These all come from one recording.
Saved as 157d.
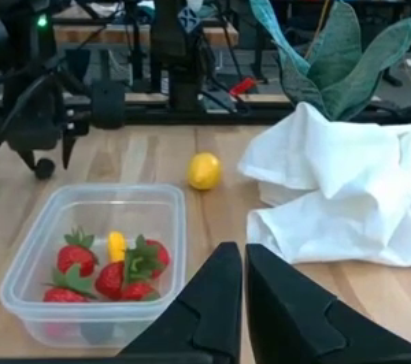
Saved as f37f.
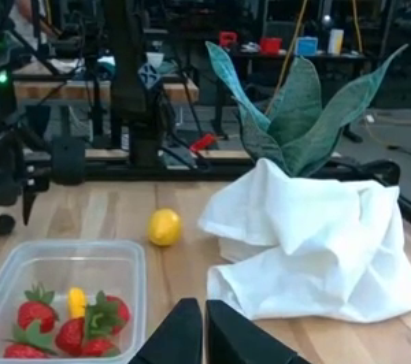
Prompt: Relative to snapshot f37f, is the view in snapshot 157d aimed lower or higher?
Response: lower

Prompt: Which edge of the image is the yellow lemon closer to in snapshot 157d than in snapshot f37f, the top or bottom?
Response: top

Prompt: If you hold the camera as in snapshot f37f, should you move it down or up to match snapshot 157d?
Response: down

